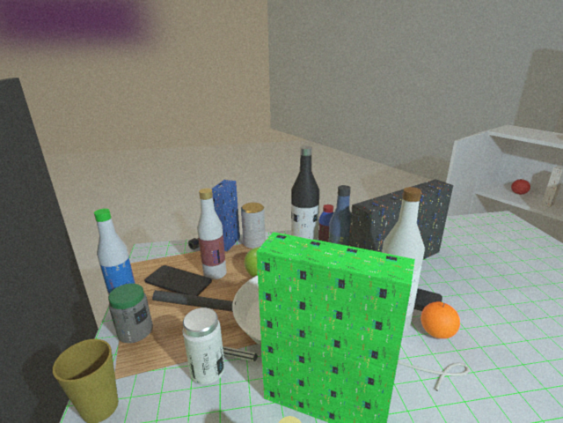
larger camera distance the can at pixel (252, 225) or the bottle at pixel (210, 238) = The can
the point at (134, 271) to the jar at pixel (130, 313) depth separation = 256 mm
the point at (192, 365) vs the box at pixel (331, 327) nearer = The box at pixel (331, 327)
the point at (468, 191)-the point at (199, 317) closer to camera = The point at (199, 317)
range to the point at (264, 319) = 523 mm
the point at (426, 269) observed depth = 932 mm
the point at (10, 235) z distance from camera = 770 mm
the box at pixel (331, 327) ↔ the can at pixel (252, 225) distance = 546 mm
